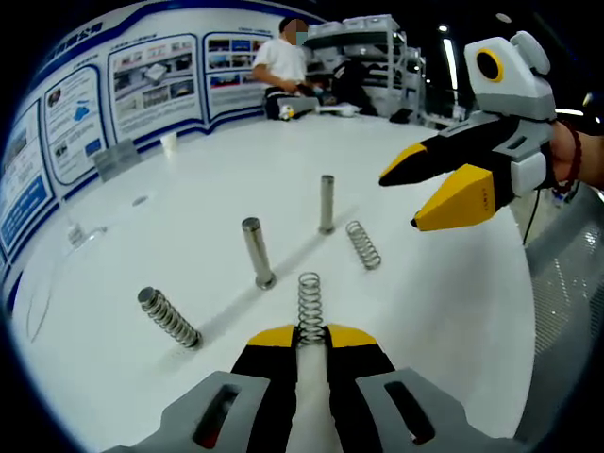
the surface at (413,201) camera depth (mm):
250
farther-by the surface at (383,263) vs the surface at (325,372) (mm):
67
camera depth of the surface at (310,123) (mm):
873
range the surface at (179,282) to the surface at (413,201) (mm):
296
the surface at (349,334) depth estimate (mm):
88
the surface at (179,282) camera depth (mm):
151
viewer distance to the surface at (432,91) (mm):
3092
